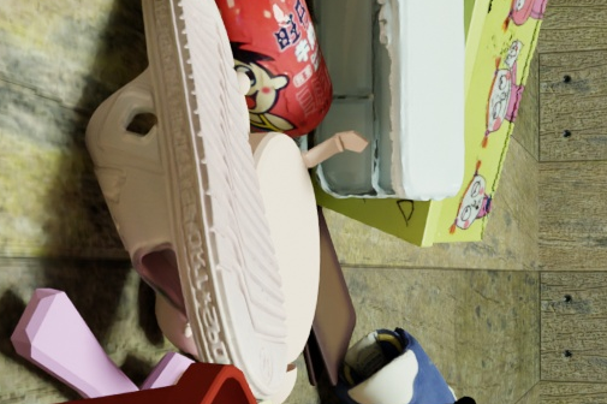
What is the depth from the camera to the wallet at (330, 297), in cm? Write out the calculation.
Edges: (326, 220), (312, 384)
True size across the line of sight ≈ 12.4 cm
Size in the image = √((326 − 312)² + (384 − 220)²) = 165 px
Focal length ≈ 1100 px
Distance = focal length × true size ÷ size in the image = 1100 × 12.4 ÷ 165 = 82.7 cm
